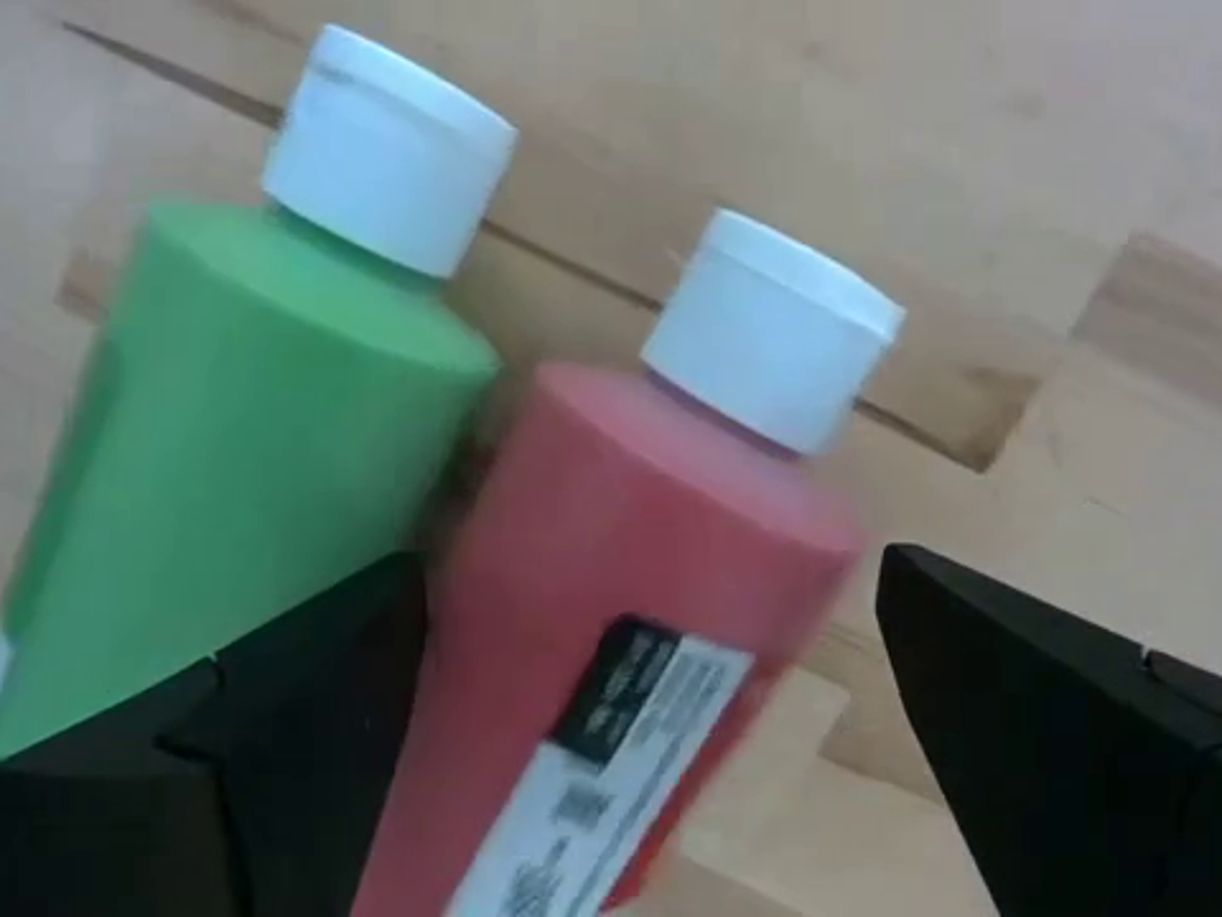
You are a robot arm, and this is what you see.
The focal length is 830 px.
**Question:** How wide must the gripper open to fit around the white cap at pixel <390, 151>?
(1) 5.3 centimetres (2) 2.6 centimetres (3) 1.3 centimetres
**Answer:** (2) 2.6 centimetres

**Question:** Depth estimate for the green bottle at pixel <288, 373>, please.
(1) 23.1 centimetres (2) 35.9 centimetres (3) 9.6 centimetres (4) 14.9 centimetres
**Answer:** (3) 9.6 centimetres

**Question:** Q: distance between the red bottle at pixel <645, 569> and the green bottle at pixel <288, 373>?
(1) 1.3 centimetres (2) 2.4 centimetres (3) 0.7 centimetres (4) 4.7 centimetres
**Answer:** (4) 4.7 centimetres

